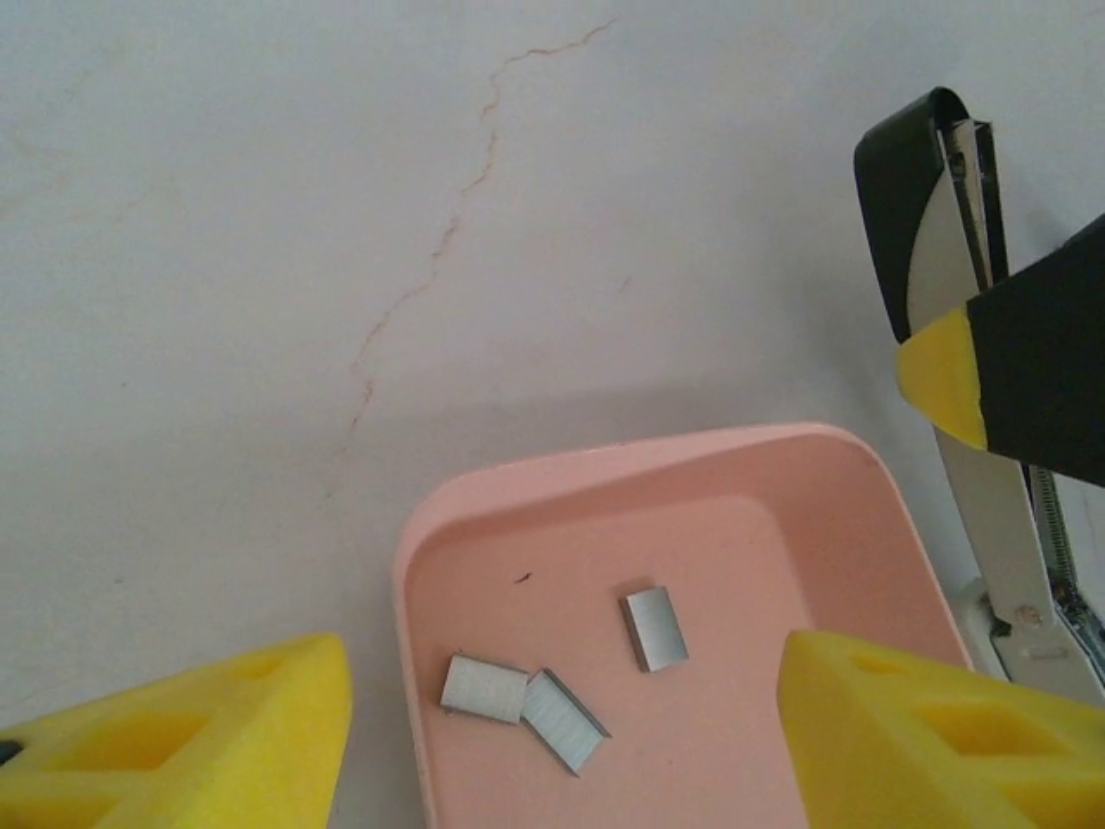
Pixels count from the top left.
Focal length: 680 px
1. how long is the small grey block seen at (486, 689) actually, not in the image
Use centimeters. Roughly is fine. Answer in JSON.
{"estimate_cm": 2}
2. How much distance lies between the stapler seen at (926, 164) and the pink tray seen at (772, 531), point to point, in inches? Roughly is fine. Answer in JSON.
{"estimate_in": 4}
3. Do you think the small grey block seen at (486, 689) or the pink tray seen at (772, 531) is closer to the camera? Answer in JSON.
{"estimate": "small grey block"}
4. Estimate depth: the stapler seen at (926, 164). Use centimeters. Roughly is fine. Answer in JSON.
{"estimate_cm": 18}
